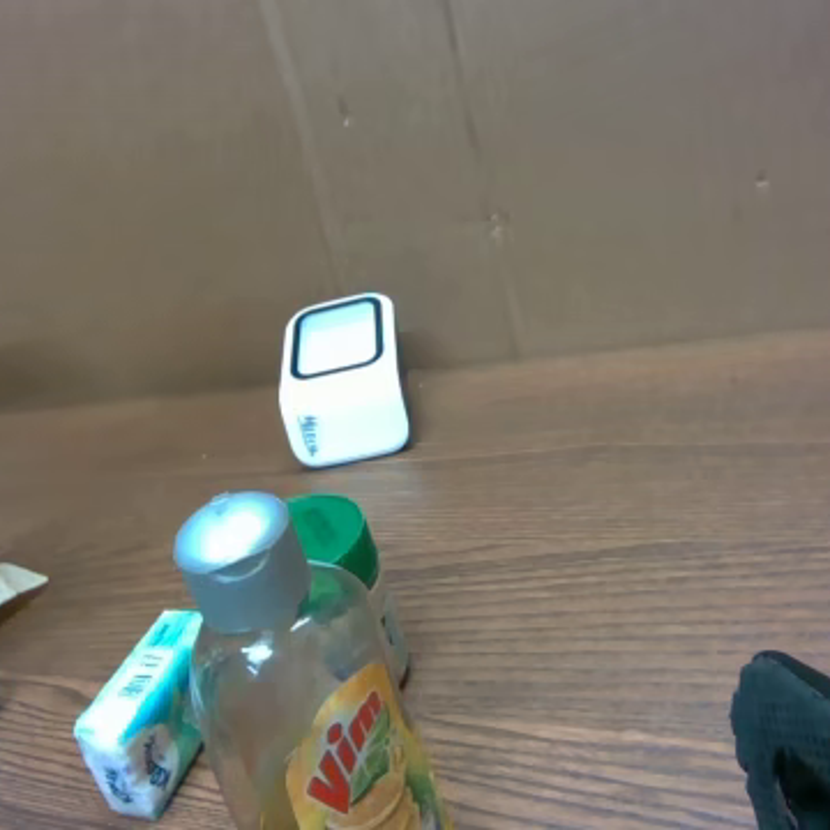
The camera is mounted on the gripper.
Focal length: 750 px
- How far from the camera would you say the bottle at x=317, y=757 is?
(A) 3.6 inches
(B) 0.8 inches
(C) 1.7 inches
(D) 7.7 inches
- D
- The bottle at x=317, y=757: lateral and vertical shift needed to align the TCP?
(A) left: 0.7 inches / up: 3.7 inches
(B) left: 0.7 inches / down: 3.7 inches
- B
